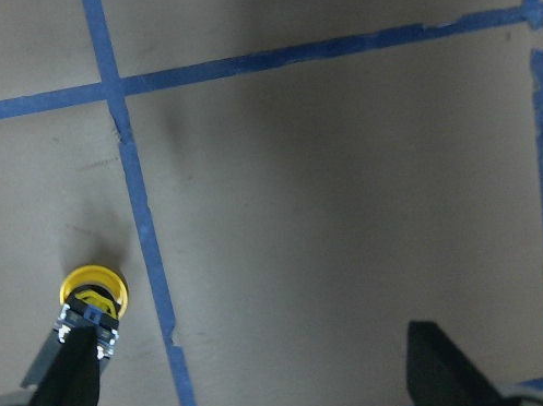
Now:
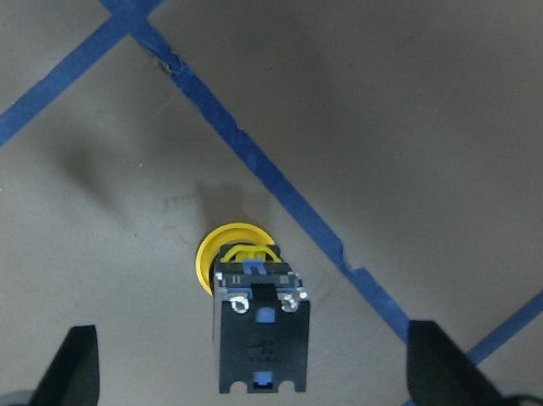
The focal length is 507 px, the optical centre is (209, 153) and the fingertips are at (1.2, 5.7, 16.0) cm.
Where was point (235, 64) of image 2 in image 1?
[167, 162]
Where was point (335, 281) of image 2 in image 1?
[157, 346]
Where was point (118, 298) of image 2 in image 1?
out of view
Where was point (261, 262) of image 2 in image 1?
[101, 312]
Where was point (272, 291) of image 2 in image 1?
[92, 339]
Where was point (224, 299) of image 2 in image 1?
[55, 328]
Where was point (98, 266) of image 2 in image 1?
out of view
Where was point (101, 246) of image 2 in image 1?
[3, 232]
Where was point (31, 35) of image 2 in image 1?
[38, 63]
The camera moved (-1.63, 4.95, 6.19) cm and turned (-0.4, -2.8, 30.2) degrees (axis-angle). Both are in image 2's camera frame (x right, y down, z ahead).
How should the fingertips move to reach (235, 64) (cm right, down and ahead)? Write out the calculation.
In image 1: (167, 162)
Lens distortion: small
With the camera's turn undone = (167, 162) rotated by (0.4, 2.8, -30.2) degrees = (200, 172)
Parallax in y = 172 − 64 = 108 px
Pixels from centre = 172 − 153 = 19 px
Depth = (focal length × move down − pixels from centre × move ahead) ÷ parallax = (507 × 4.95 − 19 × 6.19) ÷ 108 = (2509.65 − 117.61) ÷ 108 = 2392.04 ÷ 108 = 22.1 cm
Right of the camera = (x − centre x) × depth ÷ focal length = (235 − 209) × 22.1 ÷ 507 = 1.1 cm
Down from the camera = (y − centre y) × depth ÷ focal length = (64 − 153) × 22.1 ÷ 507 = -3.9 cm
Offset = (right, down, depth) − fingertips = (1.1, -3.9, 22.1) − (1.2, 5.7, 16.0) = (-0.1, -9.6, 6.1) cm
Between the fingers? no
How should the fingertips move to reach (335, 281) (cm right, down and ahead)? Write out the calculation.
In image 1: (157, 346)
Lens distortion: small
With the camera's turn undone = (157, 346) rotated by (0.4, 2.8, -30.2) degrees = (284, 336)
Parallax in y = 336 − 281 = 55 px
Pixels from centre = 336 − 153 = 183 px
Depth = (focal length × move down − pixels from centre × move ahead) ÷ parallax = (507 × 4.95 − 183 × 6.19) ÷ 55 = (2509.65 − 1132.77) ÷ 55 = 1376.88 ÷ 55 = 25.0 cm
Right of the camera = (x − centre x) × depth ÷ focal length = (335 − 209) × 25.0 ÷ 507 = 6.2 cm
Down from the camera = (y − centre y) × depth ÷ focal length = (281 − 153) × 25.0 ÷ 507 = 6.3 cm
Offset = (right, down, depth) − fingertips = (6.2, 6.3, 25.0) − (1.2, 5.7, 16.0) = (5.0, 0.6, 9.0) cm
Between the fingers? no
